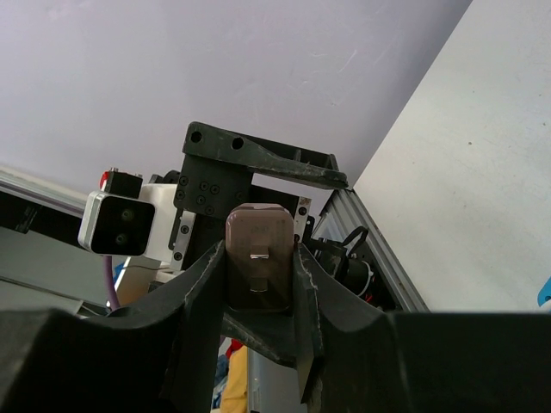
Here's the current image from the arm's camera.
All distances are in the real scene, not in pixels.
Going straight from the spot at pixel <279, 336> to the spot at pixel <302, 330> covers 6.8 centimeters.
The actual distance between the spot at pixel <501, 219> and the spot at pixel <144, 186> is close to 40.4 centimeters.
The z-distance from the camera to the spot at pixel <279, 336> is 17.4 centimeters.
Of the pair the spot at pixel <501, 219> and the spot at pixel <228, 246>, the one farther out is the spot at pixel <501, 219>.
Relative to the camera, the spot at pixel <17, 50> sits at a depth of 67.0 centimeters.
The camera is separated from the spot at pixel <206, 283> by 10.3 centimeters.
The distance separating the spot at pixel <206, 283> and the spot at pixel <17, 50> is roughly 82.9 centimeters.
